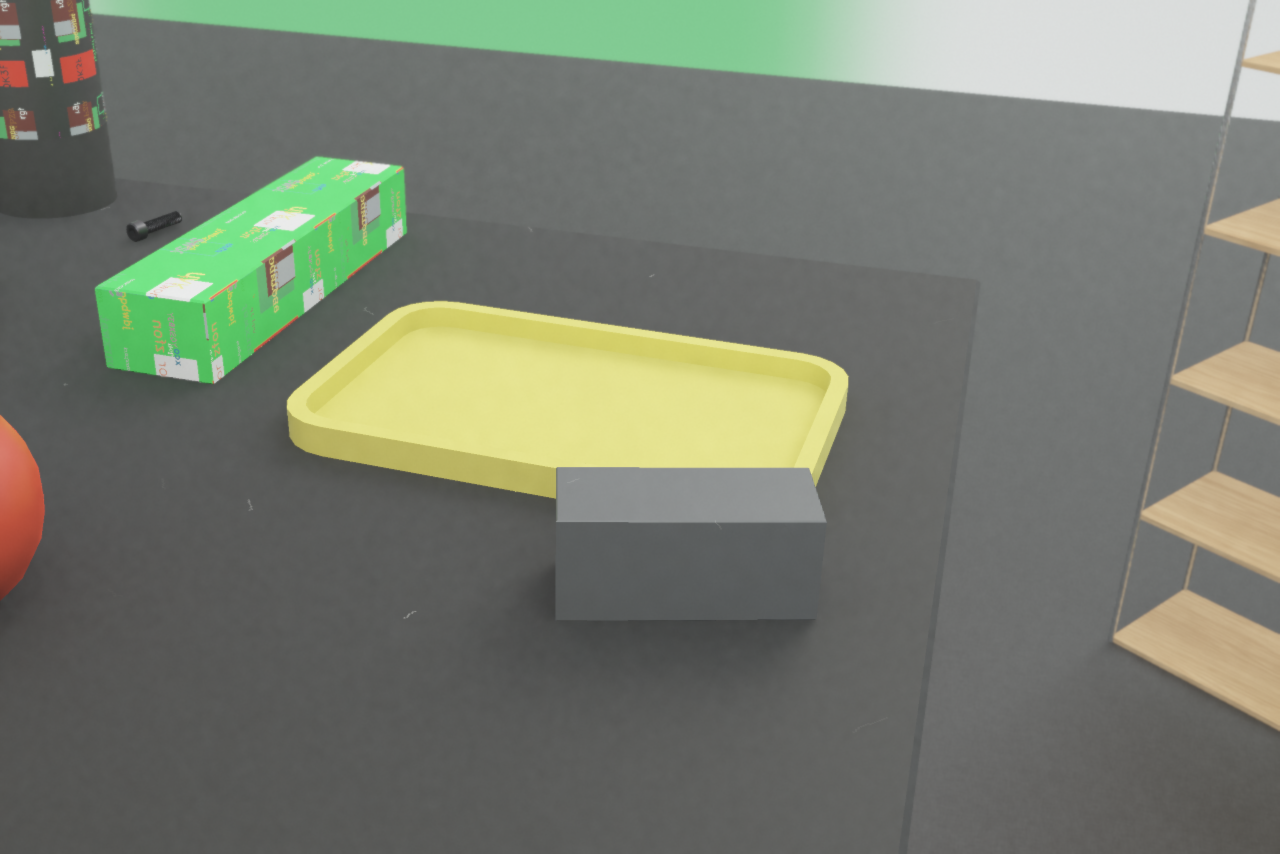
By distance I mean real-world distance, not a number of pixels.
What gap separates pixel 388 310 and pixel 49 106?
0.705 ft

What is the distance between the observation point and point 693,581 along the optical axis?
1.333ft

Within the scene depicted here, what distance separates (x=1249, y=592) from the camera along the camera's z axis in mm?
2121

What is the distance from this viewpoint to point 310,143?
4.061m

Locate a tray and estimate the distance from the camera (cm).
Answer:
[560, 399], 53.3 cm

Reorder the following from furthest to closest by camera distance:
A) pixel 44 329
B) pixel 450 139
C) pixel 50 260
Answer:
1. pixel 450 139
2. pixel 50 260
3. pixel 44 329

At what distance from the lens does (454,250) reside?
2.233 ft

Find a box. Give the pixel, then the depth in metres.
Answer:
(250,270), 0.556 metres

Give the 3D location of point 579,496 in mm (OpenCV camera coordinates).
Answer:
(-17, 20, 407)

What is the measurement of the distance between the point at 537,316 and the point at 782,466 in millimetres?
141

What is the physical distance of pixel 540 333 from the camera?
0.580 m

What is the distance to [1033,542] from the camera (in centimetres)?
223.0

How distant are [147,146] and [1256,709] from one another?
3.269 m

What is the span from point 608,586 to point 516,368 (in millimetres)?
170

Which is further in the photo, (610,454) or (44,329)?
(44,329)

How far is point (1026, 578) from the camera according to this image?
2.137m

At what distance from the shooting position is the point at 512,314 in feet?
1.911

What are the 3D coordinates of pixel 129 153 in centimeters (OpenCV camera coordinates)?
(-141.4, -75.7, 392.1)
